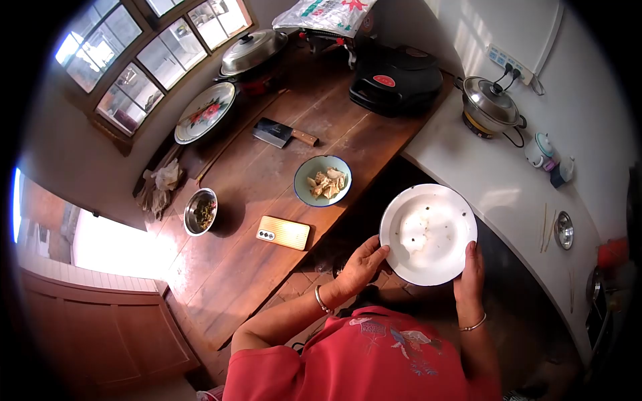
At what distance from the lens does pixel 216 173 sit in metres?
0.722

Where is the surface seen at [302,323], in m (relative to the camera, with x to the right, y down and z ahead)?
(-0.048, 0.196, 0.327)

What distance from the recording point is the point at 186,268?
2.052 feet

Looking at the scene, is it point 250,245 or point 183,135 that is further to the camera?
point 183,135

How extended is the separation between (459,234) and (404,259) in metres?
0.123

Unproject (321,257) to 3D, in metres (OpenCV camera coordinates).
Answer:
(-0.053, 0.278, 1.302)

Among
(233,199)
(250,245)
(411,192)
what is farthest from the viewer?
(233,199)

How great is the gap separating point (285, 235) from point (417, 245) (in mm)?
374

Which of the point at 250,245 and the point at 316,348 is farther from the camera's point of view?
the point at 250,245

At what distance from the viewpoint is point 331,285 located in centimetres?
35.5

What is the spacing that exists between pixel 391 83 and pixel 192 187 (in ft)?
2.831

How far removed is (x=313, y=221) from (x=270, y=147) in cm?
33.1

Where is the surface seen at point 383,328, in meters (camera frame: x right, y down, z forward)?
(0.088, 0.190, 0.292)

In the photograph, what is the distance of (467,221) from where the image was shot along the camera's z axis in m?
0.333

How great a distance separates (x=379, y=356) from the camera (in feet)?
0.722

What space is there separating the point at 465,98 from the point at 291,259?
84.5cm

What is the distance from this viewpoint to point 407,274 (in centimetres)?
36.1

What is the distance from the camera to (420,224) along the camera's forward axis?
1.275ft

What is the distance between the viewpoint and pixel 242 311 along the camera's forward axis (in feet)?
1.824

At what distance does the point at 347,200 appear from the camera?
602 millimetres

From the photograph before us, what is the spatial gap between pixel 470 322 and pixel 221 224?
763mm

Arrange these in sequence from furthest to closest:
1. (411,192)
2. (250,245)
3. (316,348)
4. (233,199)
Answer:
1. (233,199)
2. (250,245)
3. (411,192)
4. (316,348)
